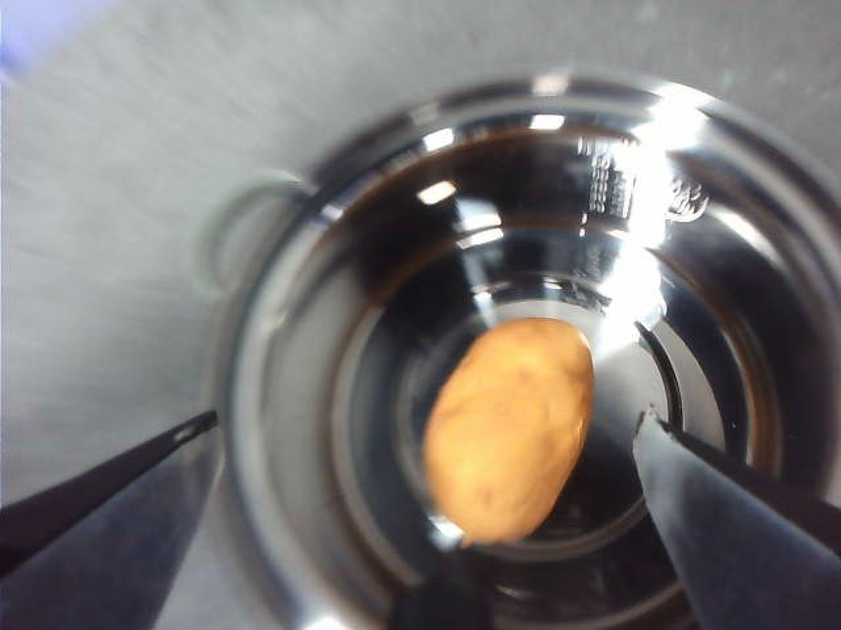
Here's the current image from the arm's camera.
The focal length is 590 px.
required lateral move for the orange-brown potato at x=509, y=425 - right
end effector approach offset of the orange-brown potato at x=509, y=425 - 7 centimeters
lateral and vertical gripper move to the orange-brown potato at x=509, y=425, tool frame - 3 centimeters right, 4 centimeters down
